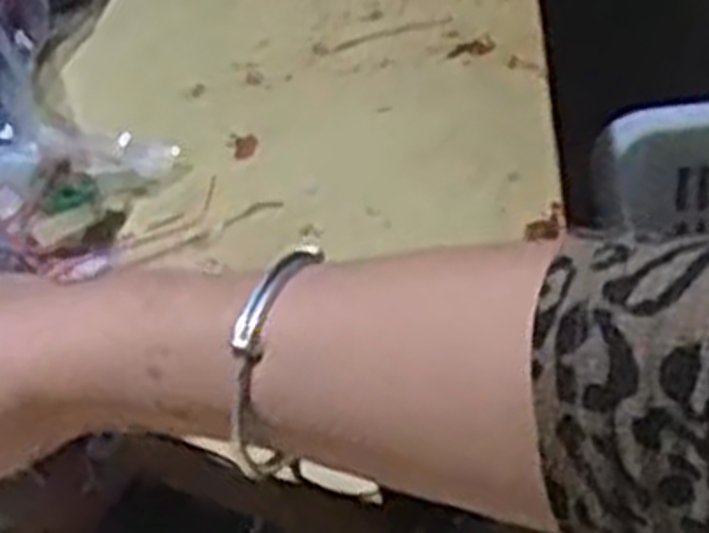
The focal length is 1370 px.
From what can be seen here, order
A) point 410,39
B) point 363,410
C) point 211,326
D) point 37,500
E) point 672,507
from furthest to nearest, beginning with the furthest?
1. point 410,39
2. point 37,500
3. point 211,326
4. point 363,410
5. point 672,507

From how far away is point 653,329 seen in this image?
31.9 cm

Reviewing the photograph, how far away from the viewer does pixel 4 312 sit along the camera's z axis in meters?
0.433

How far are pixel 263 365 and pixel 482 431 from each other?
7.3 centimetres

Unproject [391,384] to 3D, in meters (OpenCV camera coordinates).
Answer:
(0.010, 0.031, 0.363)

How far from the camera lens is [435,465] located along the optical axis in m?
0.366

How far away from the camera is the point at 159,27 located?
0.710 meters

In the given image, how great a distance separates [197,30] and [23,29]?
8.9cm

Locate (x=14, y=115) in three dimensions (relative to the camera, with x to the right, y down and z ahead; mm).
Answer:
(-150, -67, 622)

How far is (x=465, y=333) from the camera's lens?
1.167ft

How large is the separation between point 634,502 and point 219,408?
127 mm

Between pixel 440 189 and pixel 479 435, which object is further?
pixel 440 189

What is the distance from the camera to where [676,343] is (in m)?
0.316

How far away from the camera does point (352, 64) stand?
27.83 inches

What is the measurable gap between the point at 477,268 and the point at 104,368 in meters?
0.119

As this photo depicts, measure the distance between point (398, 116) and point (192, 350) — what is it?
28.9 centimetres

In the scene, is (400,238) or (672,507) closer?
(672,507)

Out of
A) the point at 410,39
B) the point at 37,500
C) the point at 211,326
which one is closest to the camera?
the point at 211,326

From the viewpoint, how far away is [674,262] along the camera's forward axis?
12.77 inches

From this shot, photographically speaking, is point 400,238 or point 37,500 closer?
point 37,500

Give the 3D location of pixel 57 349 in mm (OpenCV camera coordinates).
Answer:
(-89, 25, 421)

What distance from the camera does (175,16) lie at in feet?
2.360

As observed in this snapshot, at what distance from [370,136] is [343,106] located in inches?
1.26
